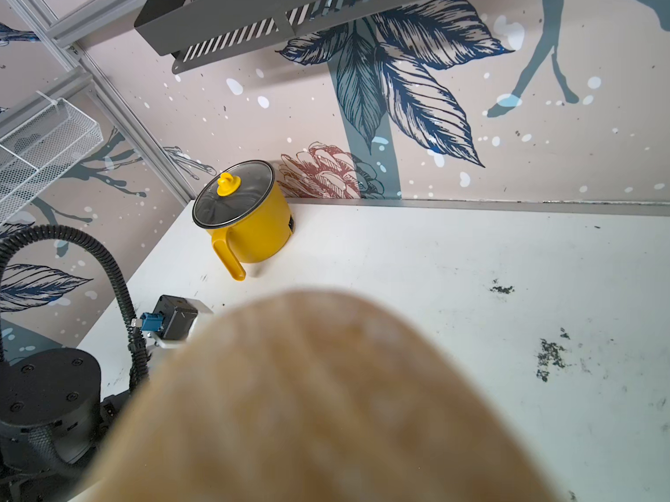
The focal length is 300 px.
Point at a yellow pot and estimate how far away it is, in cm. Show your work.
Location: (242, 211)
Opposite edges: (211, 240), (281, 192)
Size in pixels = √((281 - 211)² + (240 - 192)²) = 85 px
True size ≈ 14.9 cm
Distance from the camera = focal length · true size / size in pixels = 300 · 14.9 / 85 = 52.6 cm
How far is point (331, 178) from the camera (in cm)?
63.7
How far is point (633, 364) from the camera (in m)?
0.314
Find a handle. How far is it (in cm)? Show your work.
Location: (222, 249)
Opposite edges: (218, 228), (235, 279)
Size in pixels = √((235 - 218)² + (279 - 228)²) = 54 px
True size ≈ 9.4 cm
Distance from the camera = focal length · true size / size in pixels = 300 · 9.4 / 54 = 52.2 cm
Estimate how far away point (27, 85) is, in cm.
58.6
